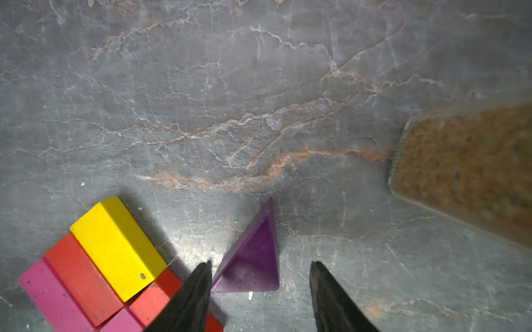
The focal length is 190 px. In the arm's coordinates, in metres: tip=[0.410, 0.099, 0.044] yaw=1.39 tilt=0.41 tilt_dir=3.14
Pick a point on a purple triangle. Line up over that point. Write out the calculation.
Purple triangle: pixel (248, 269)
Going straight down, the gripper lands at: (262, 265)
Gap right in the picture ~ -0.007 m
Gap up in the picture ~ -0.002 m
Picture right, in the arm's axes = (cos(yaw), sin(yaw)) = (cos(1.39), sin(1.39)) = (0.180, 0.984)
Picture up, in the arm's axes = (-sin(yaw), cos(yaw)) = (-0.984, 0.180)
Move = gap right * picture right + gap up * picture up = -0.007 * (0.180, 0.984) + (-0.002) * (-0.984, 0.180) = (0.001, -0.007) m
Target = tip + move = (0.410, 0.099) + (0.001, -0.007) = (0.411, 0.092) m
Length of the move = sqrt(0.001**2 + (-0.007)**2) = 0.007 m
Already lined up (within 0.02 m)? 0.007 < 0.02, so yes
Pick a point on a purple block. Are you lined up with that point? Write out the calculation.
Purple block: pixel (39, 281)
Going straight down, the gripper lands at: (262, 265)
Gap right in the picture ~ -0.158 m
Gap up in the picture ~ -0.029 m
Picture right, in the arm's axes = (cos(yaw), sin(yaw)) = (cos(1.39), sin(1.39)) = (0.180, 0.984)
Picture up, in the arm's axes = (-sin(yaw), cos(yaw)) = (-0.984, 0.180)
Move = gap right * picture right + gap up * picture up = -0.158 * (0.180, 0.984) + (-0.029) * (-0.984, 0.180) = (0.000, -0.161) m
Target = tip + move = (0.410, 0.099) + (0.000, -0.161) = (0.410, -0.062) m
Length of the move = sqrt(0.000**2 + (-0.161)**2) = 0.161 m
Lined up (within 0.02 m)? 0.161 >= 0.02, so no
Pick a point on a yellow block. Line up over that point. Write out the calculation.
Yellow block: pixel (111, 238)
Going straight down, the gripper lands at: (262, 265)
Gap right in the picture ~ -0.100 m
Gap up in the picture ~ 0.003 m
Picture right, in the arm's axes = (cos(yaw), sin(yaw)) = (cos(1.39), sin(1.39)) = (0.180, 0.984)
Picture up, in the arm's axes = (-sin(yaw), cos(yaw)) = (-0.984, 0.180)
Move = gap right * picture right + gap up * picture up = -0.100 * (0.180, 0.984) + 0.003 * (-0.984, 0.180) = (-0.021, -0.098) m
Target = tip + move = (0.410, 0.099) + (-0.021, -0.098) = (0.389, 0.001) m
Length of the move = sqrt((-0.021)**2 + (-0.098)**2) = 0.100 m
Already lined up (within 0.02 m)? 0.100 >= 0.02, so no
